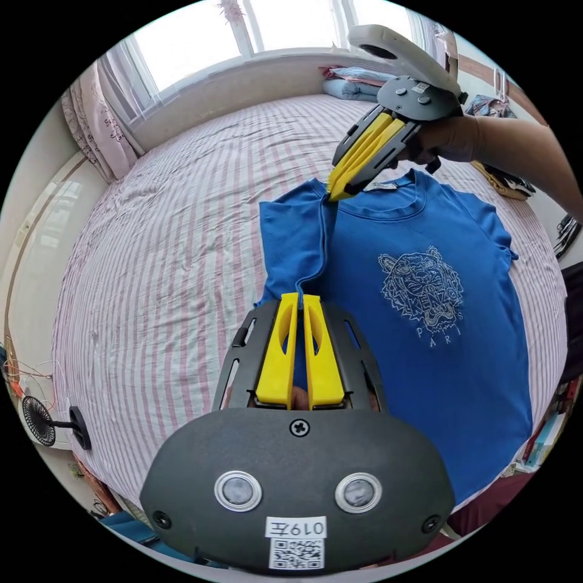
| line length the point at [194, 305] to the point at [415, 169] (cm) | 73.6 |
| line length the point at [425, 402] to the point at [397, 187] (cm) | 47.0 |
| the point at [197, 377] z distance from camera (cm) | 26.9 |
| nearer item, the point at [397, 187] vs the point at [146, 238] | point at [397, 187] |
| the point at [415, 169] z distance from camera (cm) | 37.0 |
| the point at [197, 377] / the point at [245, 284] distance (cm) | 20.3 |
| depth at the point at [425, 402] (cm) | 18.7 |
| the point at [245, 284] distance from lens (cm) | 32.3 |
